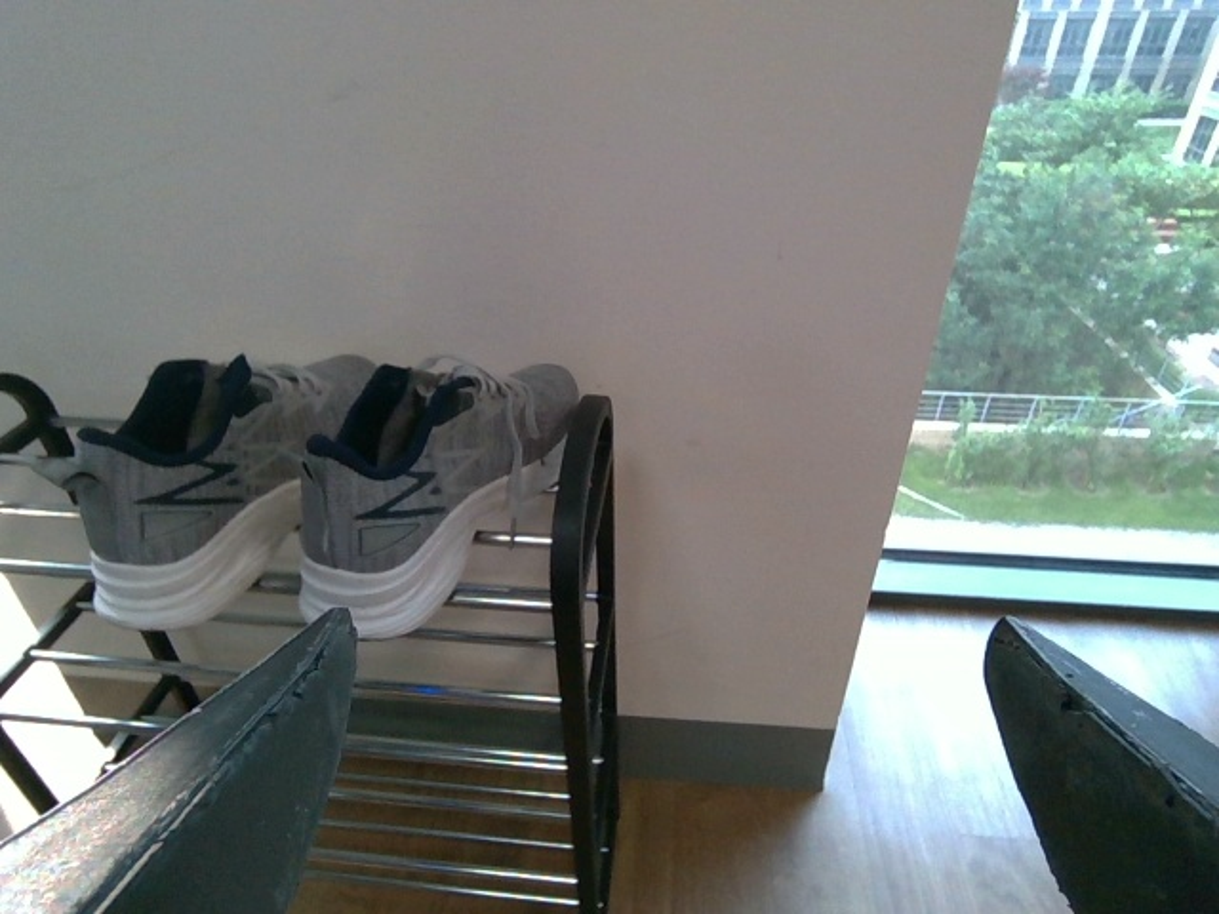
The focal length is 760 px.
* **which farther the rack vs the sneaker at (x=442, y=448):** The rack.
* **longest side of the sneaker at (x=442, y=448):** 18 centimeters.
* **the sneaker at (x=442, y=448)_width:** 10 centimeters.
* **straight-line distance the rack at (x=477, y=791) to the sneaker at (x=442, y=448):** 58 centimeters.
